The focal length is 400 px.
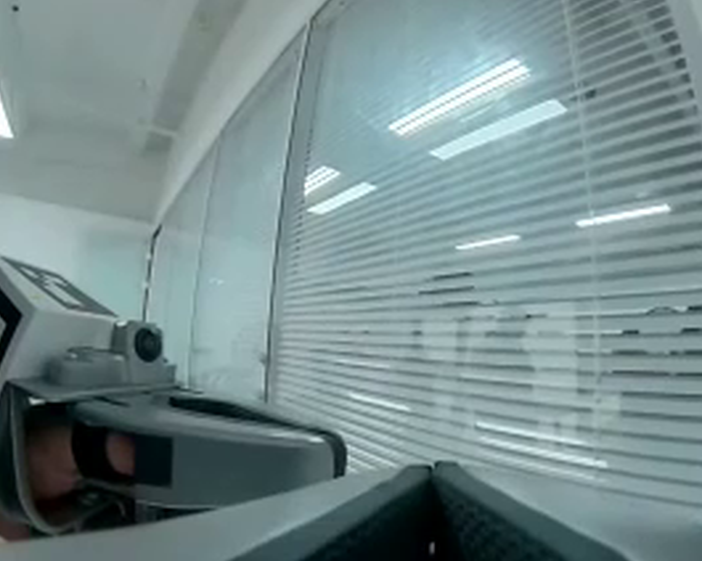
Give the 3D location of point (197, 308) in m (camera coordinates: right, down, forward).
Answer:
(-0.838, 0.153, 2.191)

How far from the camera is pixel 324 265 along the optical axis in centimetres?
102.2

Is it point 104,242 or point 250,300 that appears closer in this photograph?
point 250,300

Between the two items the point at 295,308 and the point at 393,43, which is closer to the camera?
the point at 393,43

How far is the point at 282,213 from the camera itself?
1285 millimetres

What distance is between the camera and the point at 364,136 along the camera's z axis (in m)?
0.942

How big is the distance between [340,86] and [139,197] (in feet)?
16.411

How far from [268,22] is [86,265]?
4212 millimetres

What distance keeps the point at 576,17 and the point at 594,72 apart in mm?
118

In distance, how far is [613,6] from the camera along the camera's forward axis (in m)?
0.428

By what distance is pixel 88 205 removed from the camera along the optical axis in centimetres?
480.6

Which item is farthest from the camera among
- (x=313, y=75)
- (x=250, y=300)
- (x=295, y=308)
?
(x=250, y=300)

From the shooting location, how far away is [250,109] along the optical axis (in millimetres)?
1866

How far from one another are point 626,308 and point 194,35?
3712 mm

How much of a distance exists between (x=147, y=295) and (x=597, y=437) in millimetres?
5417

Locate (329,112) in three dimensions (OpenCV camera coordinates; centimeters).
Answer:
(-7.3, -48.8, 112.8)

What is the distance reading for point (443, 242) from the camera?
0.674m

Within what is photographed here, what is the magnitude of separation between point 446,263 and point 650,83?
1.365 feet

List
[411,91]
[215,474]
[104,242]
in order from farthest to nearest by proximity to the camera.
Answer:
1. [104,242]
2. [411,91]
3. [215,474]

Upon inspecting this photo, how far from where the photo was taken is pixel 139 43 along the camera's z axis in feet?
10.095

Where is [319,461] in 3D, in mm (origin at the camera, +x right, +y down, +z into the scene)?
(-14, 69, 148)

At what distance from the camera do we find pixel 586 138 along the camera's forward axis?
1.510 ft

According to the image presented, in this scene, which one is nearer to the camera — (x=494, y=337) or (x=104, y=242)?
(x=494, y=337)
